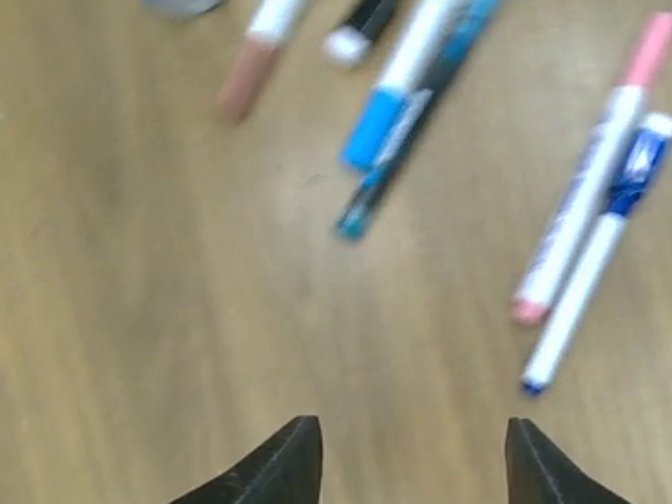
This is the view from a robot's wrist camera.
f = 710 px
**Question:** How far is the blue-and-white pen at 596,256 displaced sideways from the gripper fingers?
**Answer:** 61mm to the right

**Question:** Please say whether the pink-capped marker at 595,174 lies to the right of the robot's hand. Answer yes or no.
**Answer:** yes

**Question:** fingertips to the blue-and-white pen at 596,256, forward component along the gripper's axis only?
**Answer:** approximately 106mm

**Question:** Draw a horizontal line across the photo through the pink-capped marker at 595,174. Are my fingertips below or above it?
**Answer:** below

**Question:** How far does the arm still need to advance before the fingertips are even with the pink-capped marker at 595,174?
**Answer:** approximately 131mm

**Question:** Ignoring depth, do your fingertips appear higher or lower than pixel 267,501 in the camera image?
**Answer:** higher

